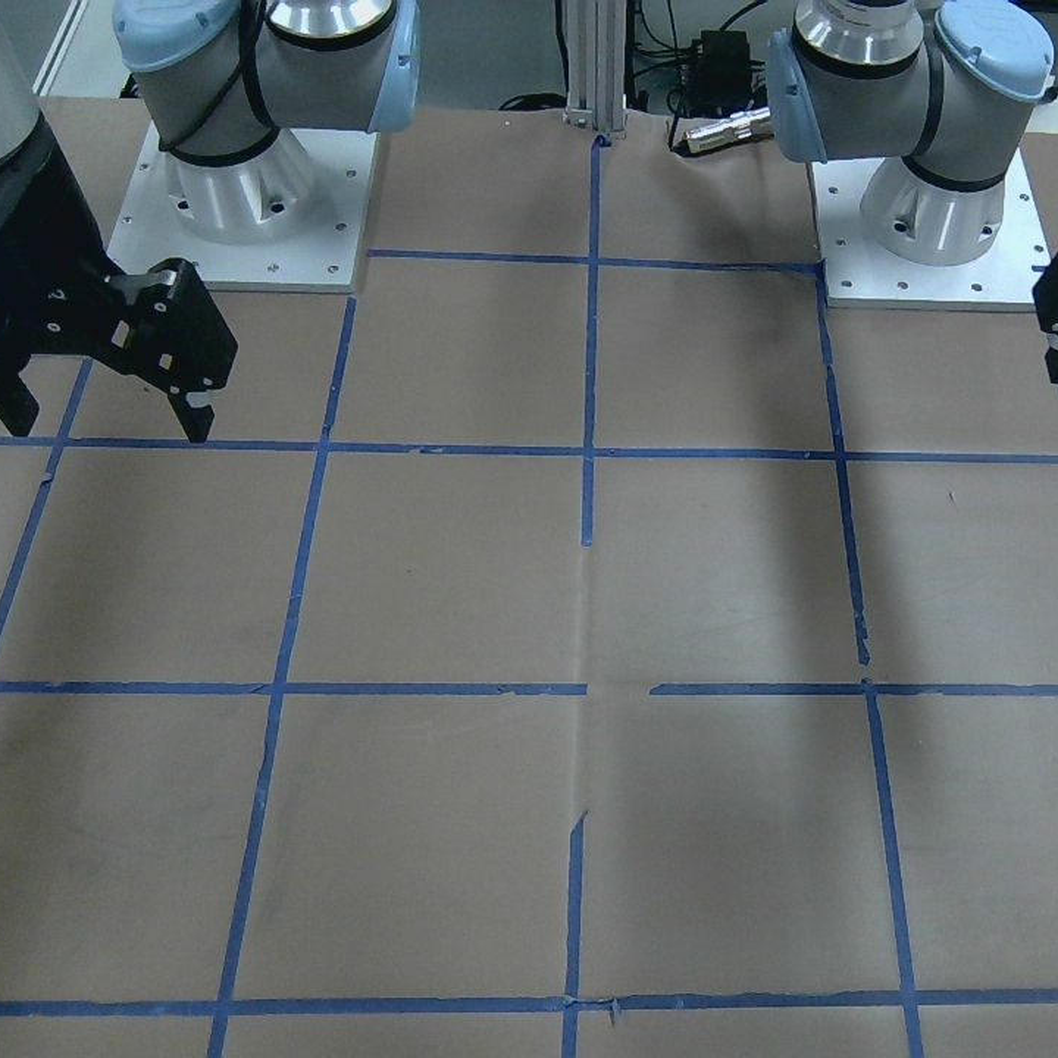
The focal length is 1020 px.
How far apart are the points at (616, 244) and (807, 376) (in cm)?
26.0
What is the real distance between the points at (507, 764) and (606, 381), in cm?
39.3
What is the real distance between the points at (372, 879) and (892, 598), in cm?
48.8
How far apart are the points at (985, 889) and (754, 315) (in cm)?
59.3
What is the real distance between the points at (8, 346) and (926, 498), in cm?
75.9
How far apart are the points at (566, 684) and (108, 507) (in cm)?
44.5
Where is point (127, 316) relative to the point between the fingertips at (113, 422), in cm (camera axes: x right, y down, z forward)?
4.7, -3.9, -7.6
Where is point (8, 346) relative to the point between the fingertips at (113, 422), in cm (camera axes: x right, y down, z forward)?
4.7, -1.0, -15.9
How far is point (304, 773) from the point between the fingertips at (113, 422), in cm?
36.4
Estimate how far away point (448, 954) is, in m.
0.746
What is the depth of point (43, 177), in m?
0.405
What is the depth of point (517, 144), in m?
1.174
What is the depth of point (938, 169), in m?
1.013
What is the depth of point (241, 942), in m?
0.744
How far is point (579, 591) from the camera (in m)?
0.896
